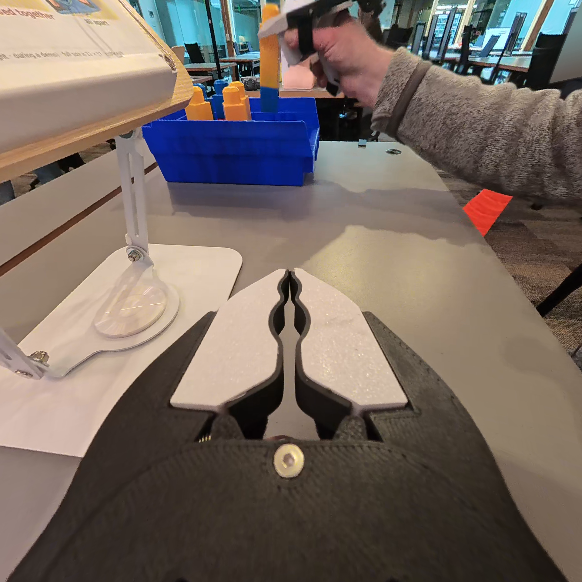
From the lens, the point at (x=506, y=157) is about 32.8 cm away.
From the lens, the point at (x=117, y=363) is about 20.0 cm away.
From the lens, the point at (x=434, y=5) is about 462.4 cm away.
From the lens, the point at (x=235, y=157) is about 41.4 cm away.
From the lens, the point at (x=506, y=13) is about 442.9 cm away.
